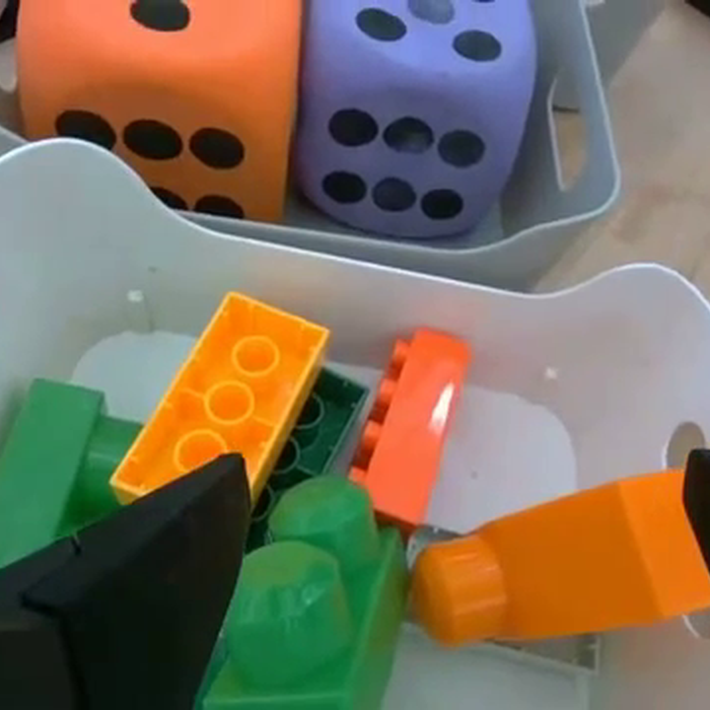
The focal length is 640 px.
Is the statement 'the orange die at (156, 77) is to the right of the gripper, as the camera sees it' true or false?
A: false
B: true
A
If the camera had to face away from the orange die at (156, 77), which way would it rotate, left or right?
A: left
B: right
B
